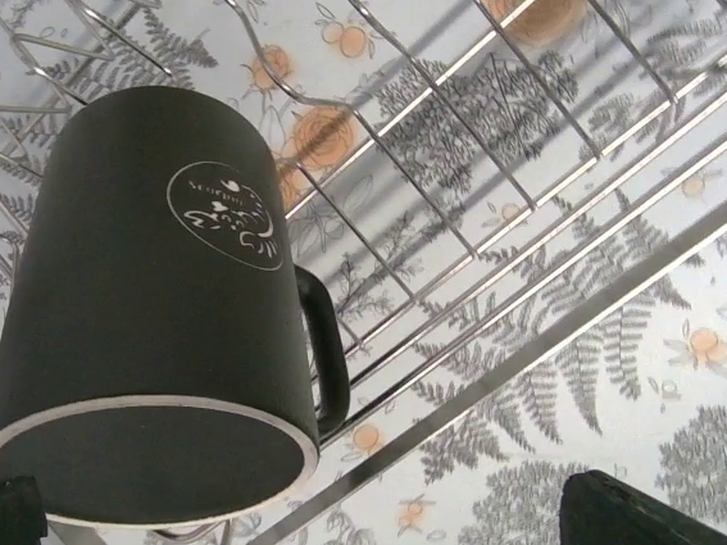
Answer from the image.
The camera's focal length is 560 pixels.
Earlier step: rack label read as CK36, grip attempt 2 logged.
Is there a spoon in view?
No, no spoon.

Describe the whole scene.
A dark mug with a pale rim and a small oval design lies tilted against a metal wire rack. Beneath the rack is a light surface printed with grey ferns and orange flowers. Dark shapes, probably parts of the gripper, show at the lower corners.

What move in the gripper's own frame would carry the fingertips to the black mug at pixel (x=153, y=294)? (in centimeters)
3.2 to the left, 2.2 up, 4.0 forward

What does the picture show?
It shows a dark mug on a wire rack over a botanical-patterned surface.

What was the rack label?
CK36

